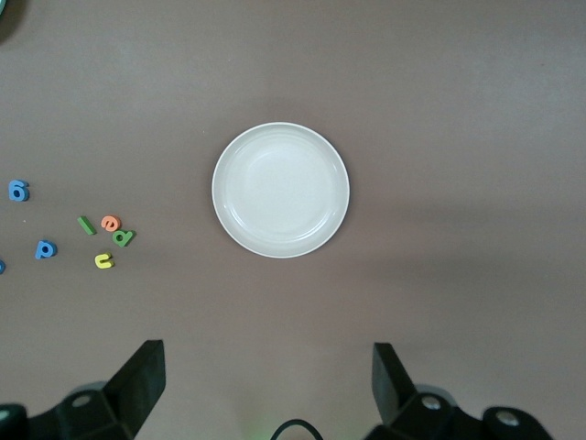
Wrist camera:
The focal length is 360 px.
please estimate depth for point [408, 295]
(Unit: cm) Reply in plain English.
=> Point [408, 295] appears at a camera distance of 57.5 cm.
What depth would a depth sensor at the camera report for point [515, 192]? (Unit: cm) Reply in plain English.
=> The depth at point [515, 192] is 52.9 cm.
How far away does point [187, 158] sit from the point where this was shot? (Unit: cm) Reply in plain English.
=> The depth at point [187, 158] is 53.0 cm.
How far back from the lens is point [456, 15]? (Unit: cm) Reply in plain English.
=> The z-distance from the camera to point [456, 15] is 47.2 cm.
Kindly provide the distance between point [187, 158] and point [496, 335]. (Unit: cm) Reply in plain English.
=> Measured in 3D, the distance from point [187, 158] to point [496, 335] is 57.8 cm.
I want to know how far point [144, 144] is from point [456, 15]. (Unit: cm) Reply in plain English.
=> Point [144, 144] and point [456, 15] sit about 47.4 cm from each other.
I want to know how far point [144, 144] is from the camera. (Unit: cm) Reply in plain English.
=> The image puts point [144, 144] at a depth of 52.7 cm.
